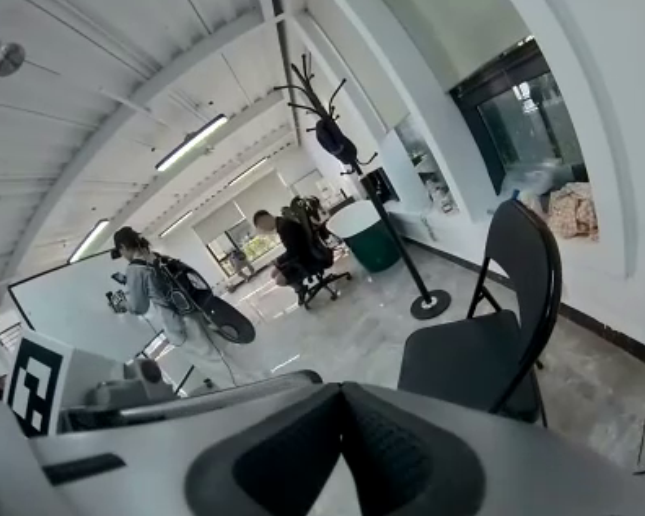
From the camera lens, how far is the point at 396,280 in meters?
2.182

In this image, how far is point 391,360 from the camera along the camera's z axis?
1.353 m

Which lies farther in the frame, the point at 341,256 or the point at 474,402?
the point at 341,256

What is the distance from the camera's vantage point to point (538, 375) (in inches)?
28.60

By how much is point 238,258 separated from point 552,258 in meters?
4.628

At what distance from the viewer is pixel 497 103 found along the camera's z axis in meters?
0.998

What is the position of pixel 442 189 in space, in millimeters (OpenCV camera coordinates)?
(828, -484, 1573)

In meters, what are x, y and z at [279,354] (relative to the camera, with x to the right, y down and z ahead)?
(-0.421, 0.919, 2.249)

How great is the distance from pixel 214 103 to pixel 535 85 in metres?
3.550

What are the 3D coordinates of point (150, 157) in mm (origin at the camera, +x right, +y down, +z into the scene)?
(-2501, -1473, 3075)

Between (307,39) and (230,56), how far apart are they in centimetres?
99.8

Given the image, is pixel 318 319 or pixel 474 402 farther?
pixel 318 319

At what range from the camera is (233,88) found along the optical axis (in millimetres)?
2888

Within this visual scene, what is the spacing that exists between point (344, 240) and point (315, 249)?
1.071ft

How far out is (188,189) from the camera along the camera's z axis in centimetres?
467.1

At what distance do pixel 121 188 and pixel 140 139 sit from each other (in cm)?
113.9

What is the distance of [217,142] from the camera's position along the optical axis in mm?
3652

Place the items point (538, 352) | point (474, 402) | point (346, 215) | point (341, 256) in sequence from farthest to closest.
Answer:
point (341, 256), point (346, 215), point (474, 402), point (538, 352)

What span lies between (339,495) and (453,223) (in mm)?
1659

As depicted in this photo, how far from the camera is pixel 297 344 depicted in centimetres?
221.8

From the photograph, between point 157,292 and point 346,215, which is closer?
point 157,292

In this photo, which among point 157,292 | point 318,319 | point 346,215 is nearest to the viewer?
point 157,292

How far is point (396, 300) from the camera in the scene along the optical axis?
6.230ft
